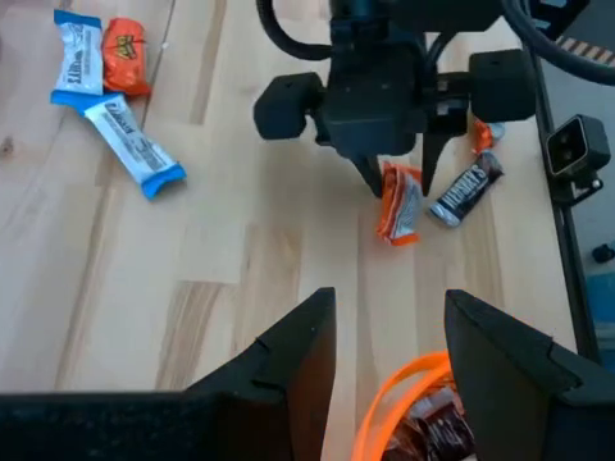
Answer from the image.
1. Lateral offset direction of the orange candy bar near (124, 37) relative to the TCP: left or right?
Left.
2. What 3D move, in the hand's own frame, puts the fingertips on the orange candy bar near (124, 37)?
19.6 cm to the left, then 9.1 cm up, then 26.7 cm forward.
